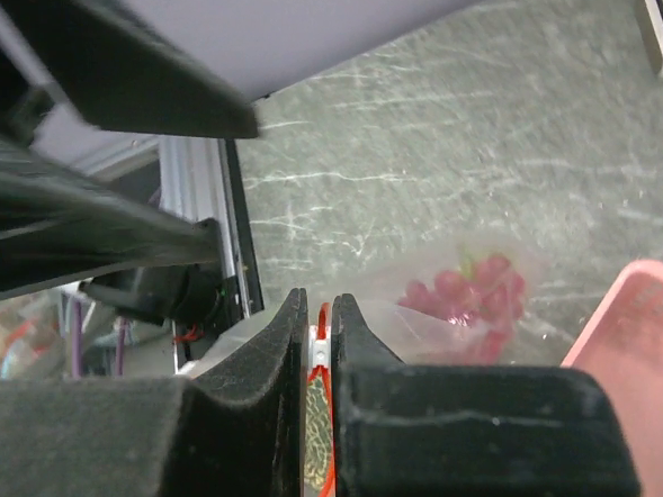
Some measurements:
Operator: The surface at (52, 130) — depth (inches)? No need to be exact. Format: JSON
Robot: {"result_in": 25}
Operator: Estimate the extra distance from the camera to the surface at (233, 183) compared with the surface at (480, 430). Use inches. No need to be exact. Format: JSON
Robot: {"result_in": 21}
Operator: Camera distance of the surface at (526, 124) (inches)? No need to be exact. Format: JSON
Robot: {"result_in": 18}
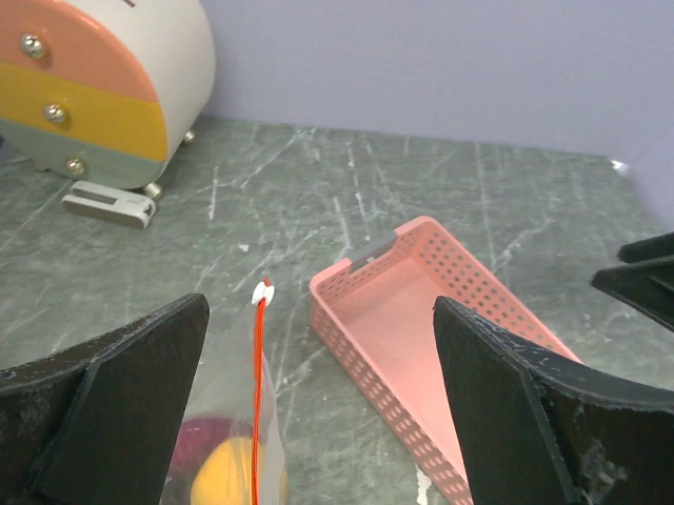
Operator: The surface at (439, 427) — depth (inches)? No need to be exact. Format: JSON
Robot: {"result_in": 19}
Operator: Camera distance of the surface at (393, 360) (inches)? No need to be exact. Format: JSON
Robot: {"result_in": 20}
